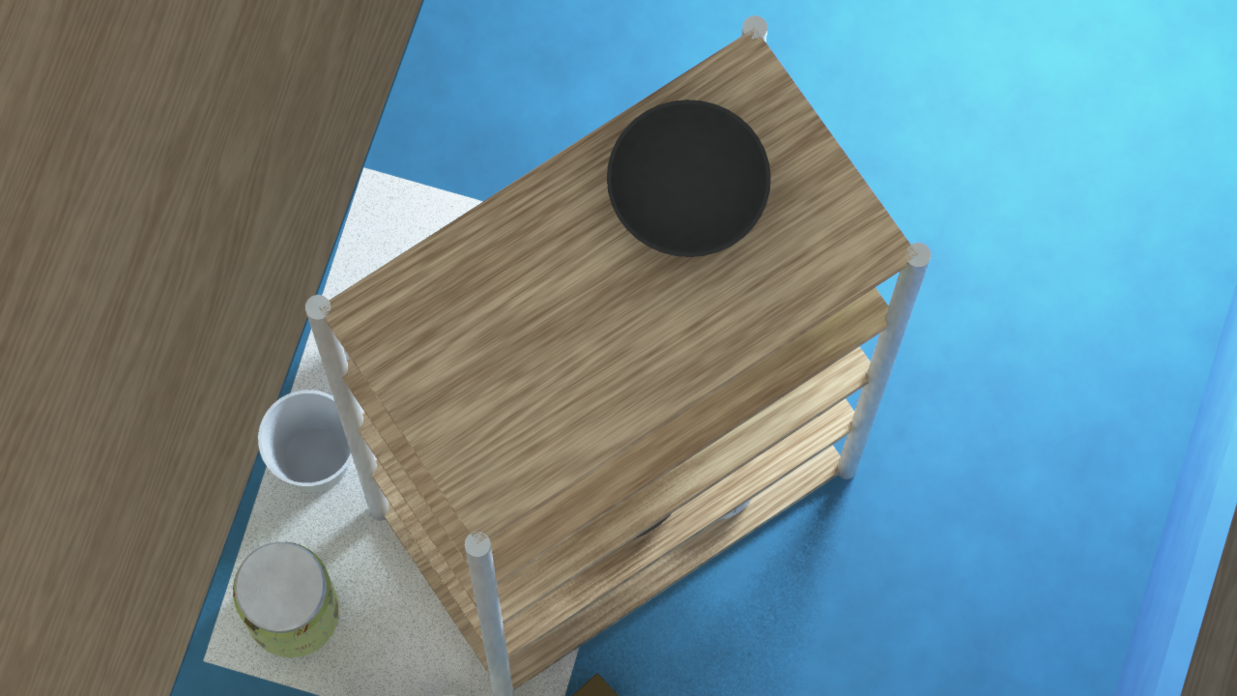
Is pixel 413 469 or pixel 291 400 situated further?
pixel 291 400

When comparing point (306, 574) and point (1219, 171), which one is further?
point (1219, 171)

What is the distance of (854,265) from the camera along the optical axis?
2493 mm

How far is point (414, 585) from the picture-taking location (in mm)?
3180

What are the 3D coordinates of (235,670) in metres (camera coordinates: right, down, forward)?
(-0.346, 0.291, 3.160)

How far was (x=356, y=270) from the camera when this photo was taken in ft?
10.67

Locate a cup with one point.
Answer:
(304, 441)

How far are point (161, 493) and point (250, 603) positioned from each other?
0.89 meters

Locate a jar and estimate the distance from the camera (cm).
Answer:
(286, 599), 304.1 cm

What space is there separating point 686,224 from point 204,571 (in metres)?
1.52

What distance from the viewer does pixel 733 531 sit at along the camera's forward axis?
125.15 inches

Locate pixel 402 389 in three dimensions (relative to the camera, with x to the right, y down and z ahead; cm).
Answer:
(-15.2, 2.9, 246.9)

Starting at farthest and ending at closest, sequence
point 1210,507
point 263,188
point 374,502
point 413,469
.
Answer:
point 263,188
point 374,502
point 1210,507
point 413,469

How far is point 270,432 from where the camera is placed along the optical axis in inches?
123.85

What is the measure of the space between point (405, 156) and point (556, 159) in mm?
785

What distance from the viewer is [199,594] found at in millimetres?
3880

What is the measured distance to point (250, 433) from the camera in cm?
392.5

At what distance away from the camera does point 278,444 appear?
3.18 meters

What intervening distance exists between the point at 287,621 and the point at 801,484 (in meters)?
0.49
